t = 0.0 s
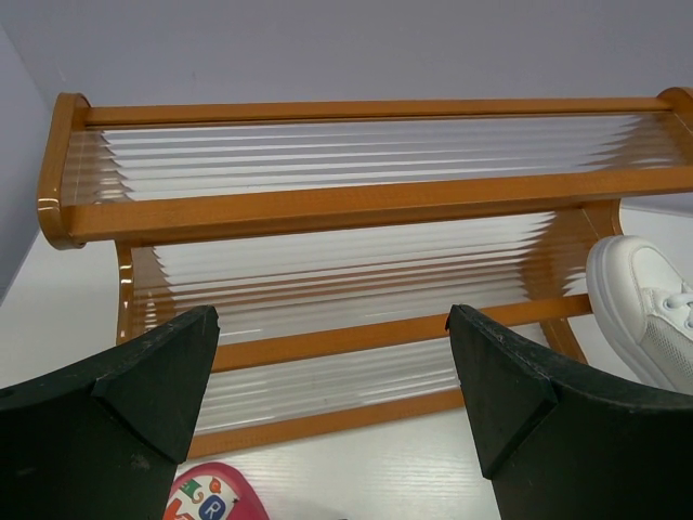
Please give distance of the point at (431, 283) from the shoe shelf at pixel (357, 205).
0.337 m
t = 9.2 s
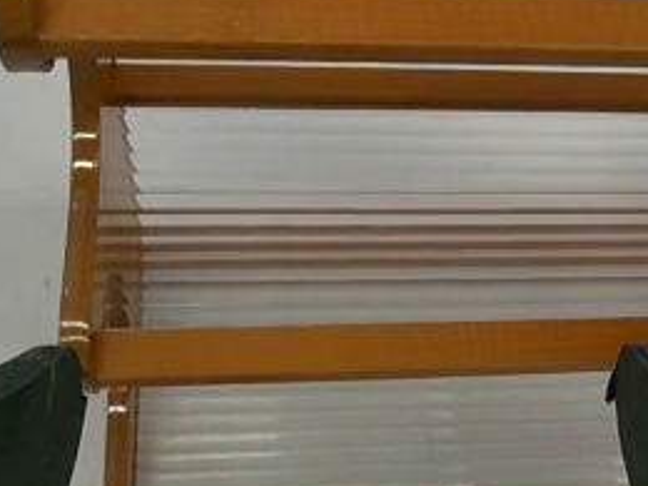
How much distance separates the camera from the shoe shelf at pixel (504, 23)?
0.275 m
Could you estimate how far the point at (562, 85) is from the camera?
0.431 m
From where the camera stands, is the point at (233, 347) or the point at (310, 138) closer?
the point at (233, 347)
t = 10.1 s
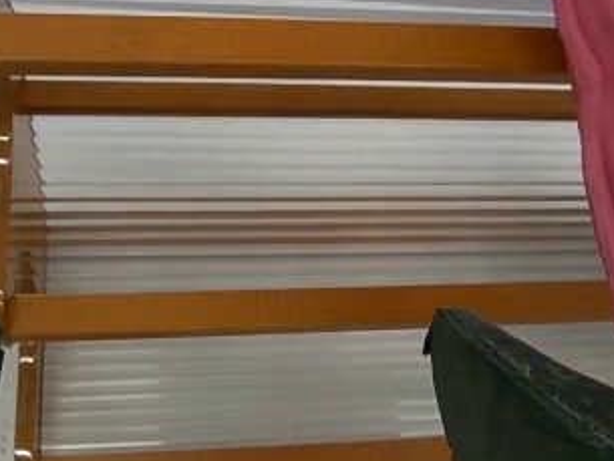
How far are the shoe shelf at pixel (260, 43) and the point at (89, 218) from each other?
0.301 m
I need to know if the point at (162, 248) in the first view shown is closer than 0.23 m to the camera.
no
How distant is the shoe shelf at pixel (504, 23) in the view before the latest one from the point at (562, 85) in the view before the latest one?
0.166 m
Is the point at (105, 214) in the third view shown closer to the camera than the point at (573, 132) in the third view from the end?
no
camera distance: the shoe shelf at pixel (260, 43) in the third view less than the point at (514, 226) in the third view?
yes
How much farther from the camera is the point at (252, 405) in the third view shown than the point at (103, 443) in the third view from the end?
0.420 m
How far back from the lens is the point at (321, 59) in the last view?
0.272 m
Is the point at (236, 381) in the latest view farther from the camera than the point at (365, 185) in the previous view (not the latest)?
no
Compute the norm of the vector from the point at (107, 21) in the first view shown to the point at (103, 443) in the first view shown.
0.572 m
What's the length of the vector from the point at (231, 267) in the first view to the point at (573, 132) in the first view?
0.408 m
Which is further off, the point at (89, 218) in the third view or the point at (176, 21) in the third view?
the point at (89, 218) in the third view
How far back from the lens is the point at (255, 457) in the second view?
0.499 m
